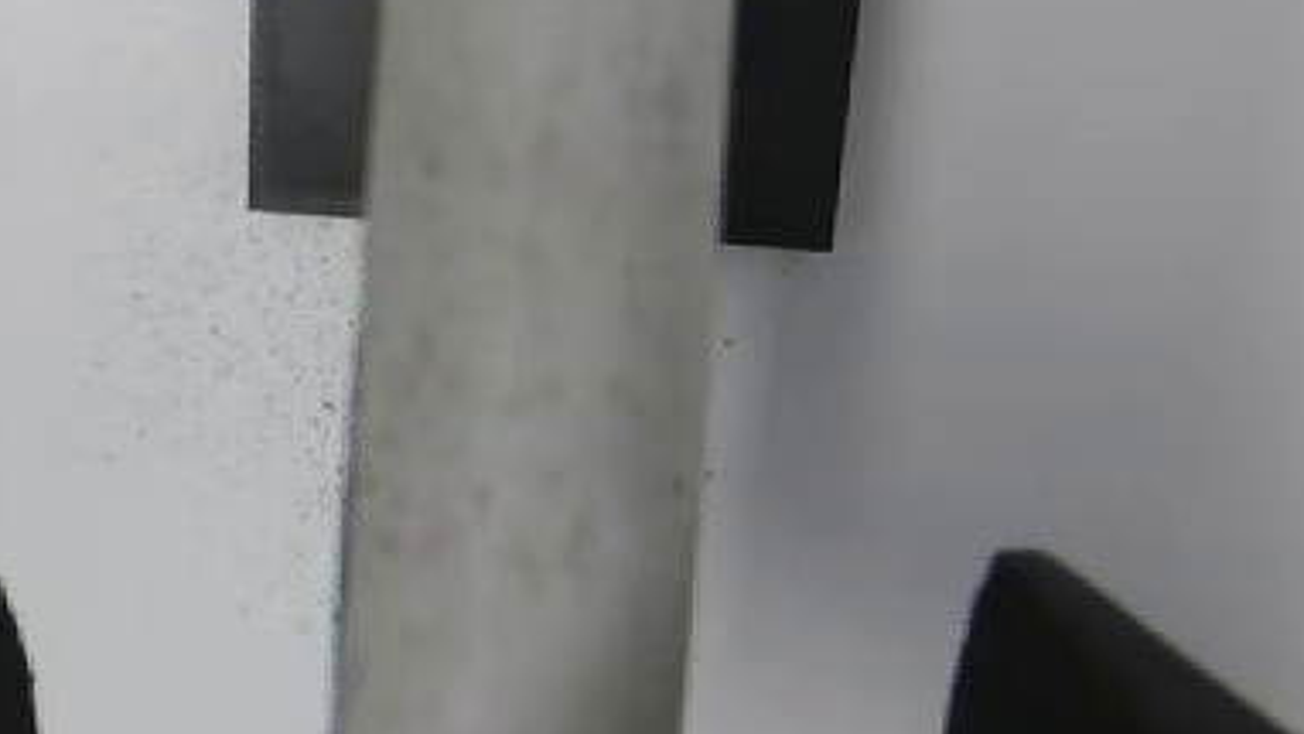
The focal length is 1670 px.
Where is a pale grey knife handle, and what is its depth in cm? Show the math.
Position in the image: (510, 626)
Endpoints: (355, 402), (706, 424)
Span in the image = √((706 − 355)² + (424 − 402)²) = 352 px
Actual span ≈ 2.0 cm
Distance from the camera = focal length × actual span / span in the image = 1670 × 2.0 / 352 = 9.5 cm
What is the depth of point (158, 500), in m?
0.24
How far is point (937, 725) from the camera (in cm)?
24.6
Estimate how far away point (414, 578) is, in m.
0.09
